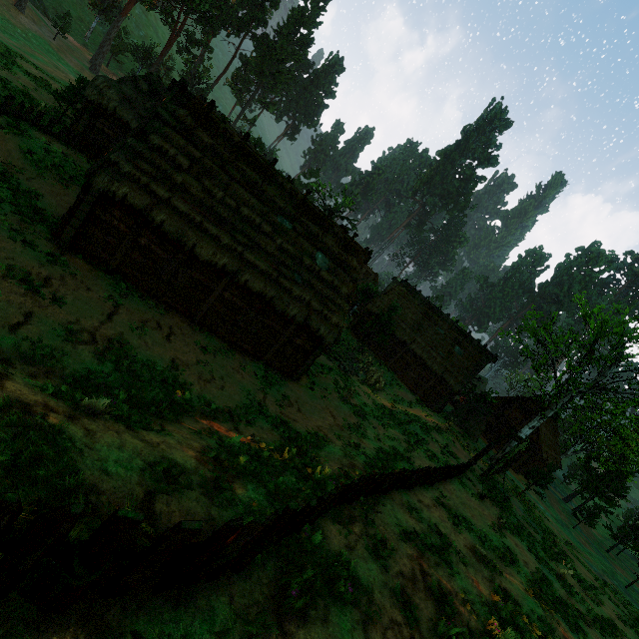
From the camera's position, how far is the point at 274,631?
15.2ft

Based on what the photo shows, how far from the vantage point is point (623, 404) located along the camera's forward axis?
23.5 m

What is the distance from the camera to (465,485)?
17.0 meters

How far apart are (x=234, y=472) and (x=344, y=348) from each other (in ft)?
82.5

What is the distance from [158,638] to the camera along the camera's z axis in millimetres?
3510

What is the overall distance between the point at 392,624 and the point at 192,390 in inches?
329

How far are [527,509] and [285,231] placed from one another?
78.9 ft

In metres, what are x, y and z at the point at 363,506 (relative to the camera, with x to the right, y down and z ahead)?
(1.31, 5.54, 9.45)

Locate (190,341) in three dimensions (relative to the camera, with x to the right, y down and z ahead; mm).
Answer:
(-5451, 947, 13469)

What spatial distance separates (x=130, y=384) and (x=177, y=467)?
16.8ft

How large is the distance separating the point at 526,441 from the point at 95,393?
22086 mm

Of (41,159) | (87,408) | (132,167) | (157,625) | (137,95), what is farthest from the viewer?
(137,95)

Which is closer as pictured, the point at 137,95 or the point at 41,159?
the point at 41,159

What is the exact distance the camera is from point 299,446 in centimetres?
1120

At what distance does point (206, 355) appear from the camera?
44.2 feet

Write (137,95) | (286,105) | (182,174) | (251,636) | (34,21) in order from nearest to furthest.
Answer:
1. (251,636)
2. (182,174)
3. (137,95)
4. (34,21)
5. (286,105)

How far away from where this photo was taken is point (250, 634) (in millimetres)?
4402

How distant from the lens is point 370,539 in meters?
8.27

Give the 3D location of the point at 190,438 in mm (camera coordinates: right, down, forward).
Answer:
(-3132, 2890, 7738)

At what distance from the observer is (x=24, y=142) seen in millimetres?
15312

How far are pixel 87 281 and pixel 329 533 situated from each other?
11874mm

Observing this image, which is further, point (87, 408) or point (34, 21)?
point (34, 21)

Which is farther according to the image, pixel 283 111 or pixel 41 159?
pixel 283 111
